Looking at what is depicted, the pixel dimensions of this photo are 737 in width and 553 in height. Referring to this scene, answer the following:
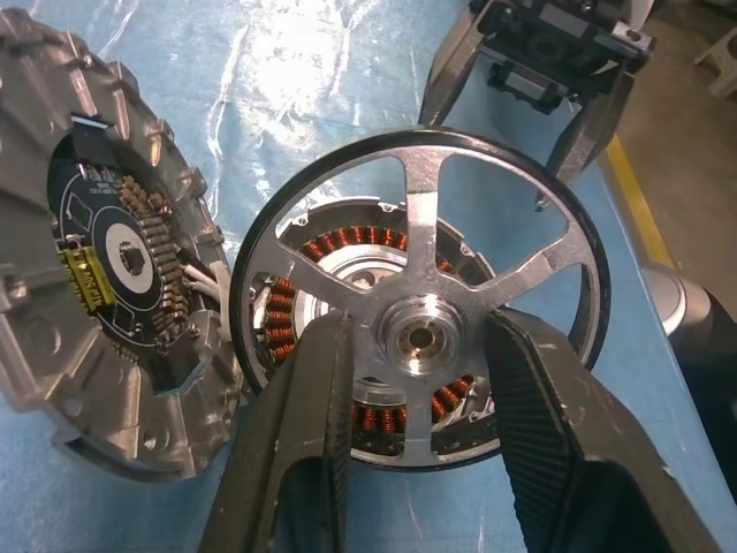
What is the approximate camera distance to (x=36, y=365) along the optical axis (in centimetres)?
6.8

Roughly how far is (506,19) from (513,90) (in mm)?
33

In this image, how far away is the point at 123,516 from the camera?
0.137m

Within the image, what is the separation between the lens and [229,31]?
25.4 centimetres

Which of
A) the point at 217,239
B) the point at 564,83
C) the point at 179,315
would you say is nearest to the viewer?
the point at 179,315

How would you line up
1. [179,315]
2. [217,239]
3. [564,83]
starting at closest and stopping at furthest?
[179,315] < [217,239] < [564,83]

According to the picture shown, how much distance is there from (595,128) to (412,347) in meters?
0.139

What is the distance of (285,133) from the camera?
23.1 cm

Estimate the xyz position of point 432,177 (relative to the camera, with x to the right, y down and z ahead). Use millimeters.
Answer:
(12, -21, 90)

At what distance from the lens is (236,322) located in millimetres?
104

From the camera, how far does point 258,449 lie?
6.0 cm

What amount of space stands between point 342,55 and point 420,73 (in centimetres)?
5.2

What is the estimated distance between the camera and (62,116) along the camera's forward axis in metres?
0.090

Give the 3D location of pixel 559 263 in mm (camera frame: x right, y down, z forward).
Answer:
(40, -4, 95)

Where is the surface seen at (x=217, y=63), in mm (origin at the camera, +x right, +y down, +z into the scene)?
(-83, -117, 239)

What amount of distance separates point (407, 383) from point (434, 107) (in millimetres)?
122

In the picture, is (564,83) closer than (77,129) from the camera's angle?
No

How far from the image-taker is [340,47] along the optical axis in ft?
0.911

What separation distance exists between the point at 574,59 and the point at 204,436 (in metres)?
0.210

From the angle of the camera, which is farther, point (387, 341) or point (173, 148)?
point (173, 148)

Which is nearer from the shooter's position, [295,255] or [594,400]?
[594,400]

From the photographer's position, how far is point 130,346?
9.9 cm
